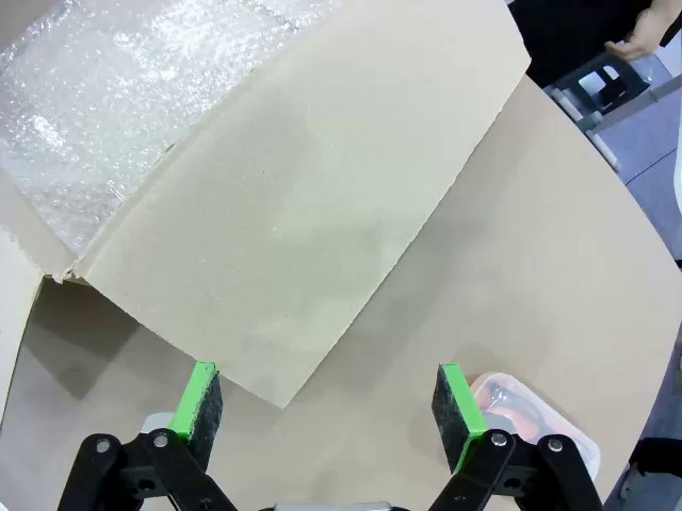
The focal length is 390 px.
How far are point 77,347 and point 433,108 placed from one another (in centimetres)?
27.2

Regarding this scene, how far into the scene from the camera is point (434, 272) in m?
0.269

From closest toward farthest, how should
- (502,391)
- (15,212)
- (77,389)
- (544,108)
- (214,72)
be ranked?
1. (15,212)
2. (77,389)
3. (214,72)
4. (502,391)
5. (544,108)

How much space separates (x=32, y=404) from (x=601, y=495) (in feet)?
1.720

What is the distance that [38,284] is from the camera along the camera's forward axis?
120mm

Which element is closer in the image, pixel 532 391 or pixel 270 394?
pixel 270 394

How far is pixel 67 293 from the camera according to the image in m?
0.213

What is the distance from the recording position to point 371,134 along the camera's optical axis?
188 mm

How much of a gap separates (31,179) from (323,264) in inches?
8.71

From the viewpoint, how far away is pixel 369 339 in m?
0.254

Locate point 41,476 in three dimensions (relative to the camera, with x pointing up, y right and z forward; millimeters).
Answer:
(-160, -225, 191)

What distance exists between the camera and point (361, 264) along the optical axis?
0.209 metres

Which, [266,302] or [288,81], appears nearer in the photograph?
[288,81]

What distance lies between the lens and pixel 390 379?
0.254 metres

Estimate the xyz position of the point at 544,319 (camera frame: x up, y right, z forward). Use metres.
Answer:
(-0.047, 0.167, 0.286)

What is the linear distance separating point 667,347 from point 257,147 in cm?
47.5

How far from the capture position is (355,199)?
0.193 metres

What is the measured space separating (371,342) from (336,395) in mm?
43

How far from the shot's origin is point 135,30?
0.235 metres

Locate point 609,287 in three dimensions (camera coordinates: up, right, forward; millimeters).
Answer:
(-24, 257, 309)

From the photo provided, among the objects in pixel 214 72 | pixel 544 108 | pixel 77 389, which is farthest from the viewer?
pixel 544 108

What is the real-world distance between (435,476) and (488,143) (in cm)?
26.7
